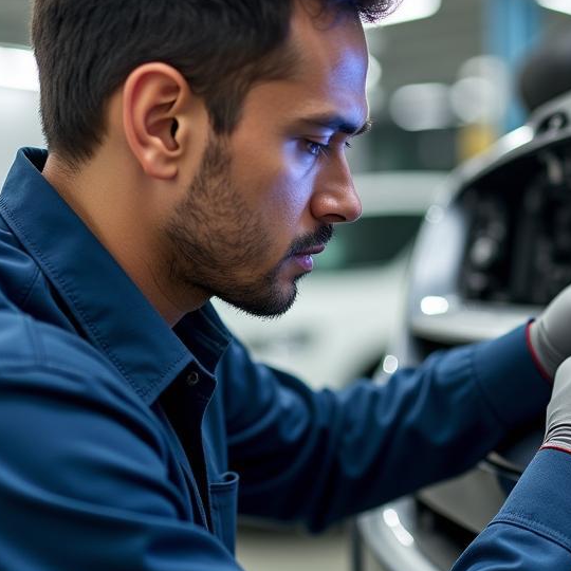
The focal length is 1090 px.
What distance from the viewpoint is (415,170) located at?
20.6 metres

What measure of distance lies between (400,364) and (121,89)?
2.97ft

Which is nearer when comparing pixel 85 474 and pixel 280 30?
pixel 85 474

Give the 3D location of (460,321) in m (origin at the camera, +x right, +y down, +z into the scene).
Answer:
(0.27, 0.06, 1.67)

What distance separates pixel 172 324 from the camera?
3.89 ft

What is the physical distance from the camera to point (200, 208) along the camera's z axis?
3.39ft

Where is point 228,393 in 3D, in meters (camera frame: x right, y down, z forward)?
(-0.08, 0.15, 1.48)

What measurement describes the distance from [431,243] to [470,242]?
7 cm

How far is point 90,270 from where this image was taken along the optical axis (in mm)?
1032

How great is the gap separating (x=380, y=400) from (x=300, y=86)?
2.08 ft

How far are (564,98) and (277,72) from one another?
2.35 feet

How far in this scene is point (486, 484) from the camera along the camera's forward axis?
131 centimetres

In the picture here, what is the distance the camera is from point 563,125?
5.11 feet

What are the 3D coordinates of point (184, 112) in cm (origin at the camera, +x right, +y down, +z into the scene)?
(-9, -16, 101)

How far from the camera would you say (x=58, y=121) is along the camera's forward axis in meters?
1.11

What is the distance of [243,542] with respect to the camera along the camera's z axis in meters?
4.02

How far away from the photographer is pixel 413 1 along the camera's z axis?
12757mm

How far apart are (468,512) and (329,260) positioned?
3224 mm

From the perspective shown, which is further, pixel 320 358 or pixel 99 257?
pixel 320 358

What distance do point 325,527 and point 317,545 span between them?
2.41 meters

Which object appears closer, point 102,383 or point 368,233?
point 102,383

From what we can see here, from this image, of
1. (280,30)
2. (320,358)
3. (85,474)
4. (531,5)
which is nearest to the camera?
(85,474)

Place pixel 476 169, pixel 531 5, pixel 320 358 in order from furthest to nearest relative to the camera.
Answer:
pixel 531 5 > pixel 320 358 > pixel 476 169
